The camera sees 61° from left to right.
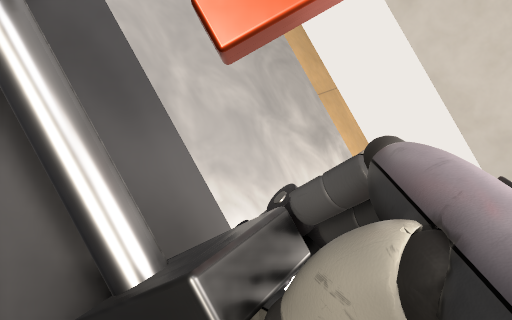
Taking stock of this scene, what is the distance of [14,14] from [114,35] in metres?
0.07

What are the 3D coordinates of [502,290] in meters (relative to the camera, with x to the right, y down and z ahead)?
(0.035, 0.019, 0.062)

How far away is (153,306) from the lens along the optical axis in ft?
0.34

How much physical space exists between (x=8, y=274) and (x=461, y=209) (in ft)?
0.42

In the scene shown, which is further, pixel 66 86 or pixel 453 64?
pixel 453 64

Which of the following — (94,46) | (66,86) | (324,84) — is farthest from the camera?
(324,84)

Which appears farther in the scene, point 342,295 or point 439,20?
point 439,20

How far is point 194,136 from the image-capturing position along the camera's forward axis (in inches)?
12.52

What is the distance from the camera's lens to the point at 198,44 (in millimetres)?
369

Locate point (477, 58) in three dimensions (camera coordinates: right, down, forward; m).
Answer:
(2.132, -0.977, 4.179)

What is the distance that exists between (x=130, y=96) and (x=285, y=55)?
304 mm

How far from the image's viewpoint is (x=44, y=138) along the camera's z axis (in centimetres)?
13.5

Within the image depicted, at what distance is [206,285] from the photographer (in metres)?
0.10

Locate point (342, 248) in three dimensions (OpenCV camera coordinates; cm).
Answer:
(1.7, 1.7, 8.6)

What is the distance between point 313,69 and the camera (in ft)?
8.39

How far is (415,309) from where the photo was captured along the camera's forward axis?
7.5 centimetres

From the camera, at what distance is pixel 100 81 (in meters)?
0.19

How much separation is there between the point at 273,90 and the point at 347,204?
0.31m

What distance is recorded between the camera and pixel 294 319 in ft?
0.30

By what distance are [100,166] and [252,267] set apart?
0.201ft

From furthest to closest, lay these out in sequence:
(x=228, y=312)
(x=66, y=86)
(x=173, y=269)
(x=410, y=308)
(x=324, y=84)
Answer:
1. (x=324, y=84)
2. (x=66, y=86)
3. (x=173, y=269)
4. (x=228, y=312)
5. (x=410, y=308)

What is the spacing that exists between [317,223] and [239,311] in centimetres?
4.9

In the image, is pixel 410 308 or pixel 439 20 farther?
pixel 439 20
